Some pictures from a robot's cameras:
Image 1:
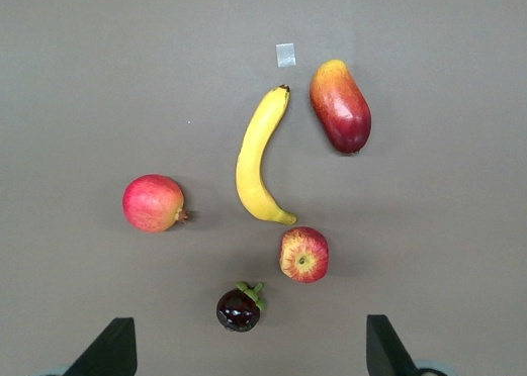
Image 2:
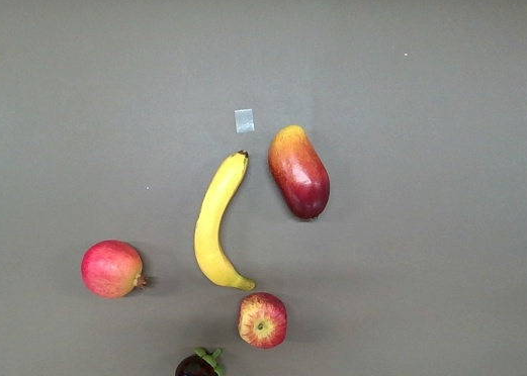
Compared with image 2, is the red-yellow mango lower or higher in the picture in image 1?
Higher.

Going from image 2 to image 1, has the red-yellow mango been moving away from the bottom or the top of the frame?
The bottom.

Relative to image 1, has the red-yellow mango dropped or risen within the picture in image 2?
Dropped.

